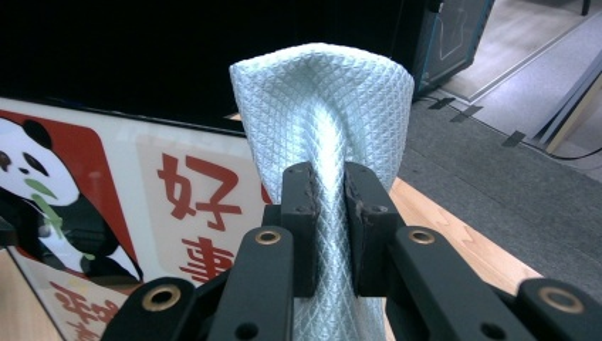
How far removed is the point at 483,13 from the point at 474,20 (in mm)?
66

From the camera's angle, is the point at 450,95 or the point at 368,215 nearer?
the point at 368,215

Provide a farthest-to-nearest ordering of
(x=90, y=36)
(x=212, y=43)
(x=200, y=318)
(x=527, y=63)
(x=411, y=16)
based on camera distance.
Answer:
(x=527, y=63) → (x=411, y=16) → (x=212, y=43) → (x=90, y=36) → (x=200, y=318)

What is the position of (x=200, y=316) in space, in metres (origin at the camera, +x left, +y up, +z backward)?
(0.020, -0.029, -0.062)

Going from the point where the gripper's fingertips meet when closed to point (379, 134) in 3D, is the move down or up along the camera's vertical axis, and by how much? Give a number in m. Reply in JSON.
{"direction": "up", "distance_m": 0.020}

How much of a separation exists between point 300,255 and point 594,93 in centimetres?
158.9

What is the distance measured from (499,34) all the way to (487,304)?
2.672 metres

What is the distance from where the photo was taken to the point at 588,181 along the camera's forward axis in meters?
1.228

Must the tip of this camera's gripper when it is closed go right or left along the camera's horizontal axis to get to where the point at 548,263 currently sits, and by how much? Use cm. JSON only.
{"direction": "right", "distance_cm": 81.5}

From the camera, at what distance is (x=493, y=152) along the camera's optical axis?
137.2 cm

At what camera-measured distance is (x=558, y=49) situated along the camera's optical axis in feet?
6.444

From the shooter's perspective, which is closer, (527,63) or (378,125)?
(378,125)

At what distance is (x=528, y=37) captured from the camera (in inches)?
82.26

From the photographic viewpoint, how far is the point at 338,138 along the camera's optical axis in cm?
9.9

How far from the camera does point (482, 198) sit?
1.204m

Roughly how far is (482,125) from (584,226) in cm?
59.7

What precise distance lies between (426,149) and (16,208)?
1.427m

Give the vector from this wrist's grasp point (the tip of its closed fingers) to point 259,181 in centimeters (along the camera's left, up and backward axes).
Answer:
(2.7, 0.4, -2.8)

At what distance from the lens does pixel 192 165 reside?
0.149m

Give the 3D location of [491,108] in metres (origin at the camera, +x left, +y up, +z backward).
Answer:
(-1.000, 0.323, -1.586)

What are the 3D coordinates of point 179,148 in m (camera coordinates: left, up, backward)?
(0.057, 0.011, -0.147)

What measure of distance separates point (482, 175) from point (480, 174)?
0.40 inches

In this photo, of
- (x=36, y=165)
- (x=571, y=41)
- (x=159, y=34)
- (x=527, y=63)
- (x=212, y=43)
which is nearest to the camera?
(x=36, y=165)

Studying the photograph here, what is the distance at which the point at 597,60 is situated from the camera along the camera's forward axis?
1.126 meters

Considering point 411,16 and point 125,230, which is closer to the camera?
point 125,230

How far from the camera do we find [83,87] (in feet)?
3.084

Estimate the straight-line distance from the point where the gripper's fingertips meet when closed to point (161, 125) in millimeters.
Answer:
85
